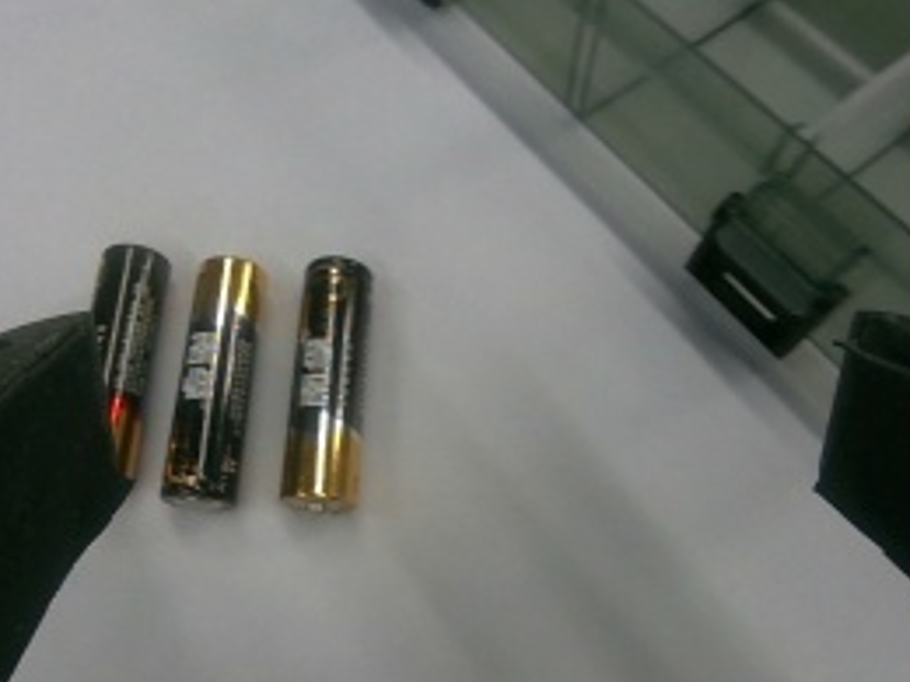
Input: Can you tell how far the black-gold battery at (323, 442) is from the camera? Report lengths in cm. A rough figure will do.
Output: Approx. 14 cm.
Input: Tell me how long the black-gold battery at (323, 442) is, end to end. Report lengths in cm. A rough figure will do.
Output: Approx. 5 cm.
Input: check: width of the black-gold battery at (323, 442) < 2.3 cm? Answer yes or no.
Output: Yes.
